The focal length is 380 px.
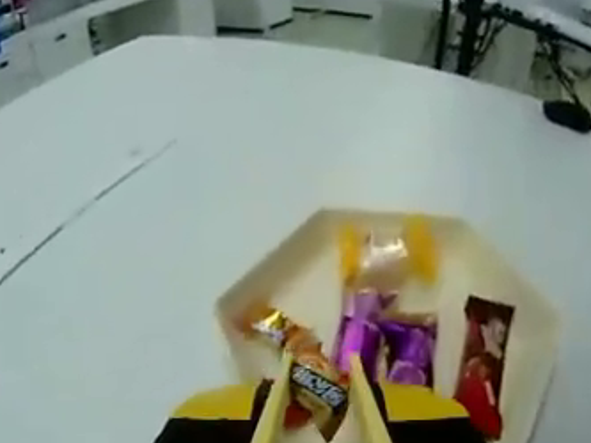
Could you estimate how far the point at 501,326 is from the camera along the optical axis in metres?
0.22

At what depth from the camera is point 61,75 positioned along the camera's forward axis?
2.554ft

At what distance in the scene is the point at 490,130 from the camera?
0.45 metres

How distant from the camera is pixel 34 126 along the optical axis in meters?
0.55

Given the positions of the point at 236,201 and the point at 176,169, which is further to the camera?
the point at 176,169

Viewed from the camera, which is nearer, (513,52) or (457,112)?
(457,112)

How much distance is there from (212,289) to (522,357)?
228mm

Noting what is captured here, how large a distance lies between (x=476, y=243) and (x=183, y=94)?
495 mm

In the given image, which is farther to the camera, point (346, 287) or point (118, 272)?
point (118, 272)

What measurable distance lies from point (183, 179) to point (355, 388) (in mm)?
328

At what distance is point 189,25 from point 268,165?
2.80 metres

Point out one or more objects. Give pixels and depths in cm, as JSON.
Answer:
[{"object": "dark wrapped candy", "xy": [318, 388], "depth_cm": 12.0}]

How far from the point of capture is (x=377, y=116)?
0.48 metres

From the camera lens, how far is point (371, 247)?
0.858ft

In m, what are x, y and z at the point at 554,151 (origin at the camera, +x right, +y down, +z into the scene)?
(0.351, -0.097, 0.416)

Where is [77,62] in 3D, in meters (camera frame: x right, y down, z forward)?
(-1.361, -0.977, 1.889)

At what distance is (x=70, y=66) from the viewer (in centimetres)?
185.7

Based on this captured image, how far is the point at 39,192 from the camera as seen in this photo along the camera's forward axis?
0.39m
